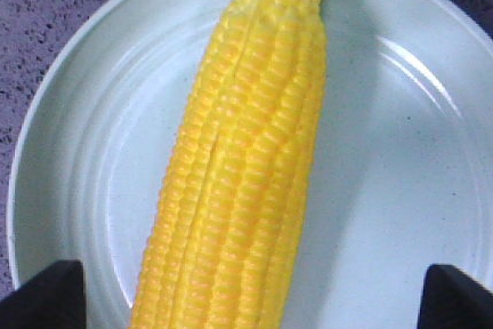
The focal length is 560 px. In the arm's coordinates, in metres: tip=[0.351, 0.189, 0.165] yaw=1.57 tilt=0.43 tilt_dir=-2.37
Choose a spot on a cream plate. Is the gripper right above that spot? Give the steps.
Cream plate: pixel (437, 169)
Where the gripper would land: (324, 232)
Error right in the image ≈ 0.037 m
Error up in the image ≈ 0.024 m
Image right, in the arm's axes = (cos(yaw), sin(yaw)) = (cos(1.57), sin(1.57)) = (0.001, 1.000)
Image up, in the arm's axes = (-sin(yaw), cos(yaw)) = (-1.000, 0.001)
Move = error right * image right + error up * image up = 0.037 * (0.001, 1.000) + 0.024 * (-1.000, 0.001) = (-0.024, 0.037) m
Target = tip + move = (0.351, 0.189) + (-0.024, 0.037) = (0.327, 0.226) m
Length of the move = sqrt((-0.024)^2 + 0.037^2) = 0.044 m
Lined up (within 0.02 m)? 0.044 >= 0.02, so no
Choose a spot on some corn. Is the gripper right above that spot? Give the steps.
Corn: pixel (225, 238)
Where the gripper would land: (324, 232)
Error right in the image ≈ -0.022 m
Error up in the image ≈ 0.005 m
Image right, in the arm's axes = (cos(yaw), sin(yaw)) = (cos(1.57), sin(1.57)) = (0.001, 1.000)
Image up, in the arm's axes = (-sin(yaw), cos(yaw)) = (-1.000, 0.001)
Move = error right * image right + error up * image up = -0.022 * (0.001, 1.000) + 0.005 * (-1.000, 0.001) = (-0.005, -0.022) m
Target = tip + move = (0.351, 0.189) + (-0.005, -0.022) = (0.346, 0.167) m
Length of the move = sqrt((-0.005)^2 + (-0.022)^2) = 0.023 m
Lined up (within 0.02 m)? 0.023 >= 0.02, so no
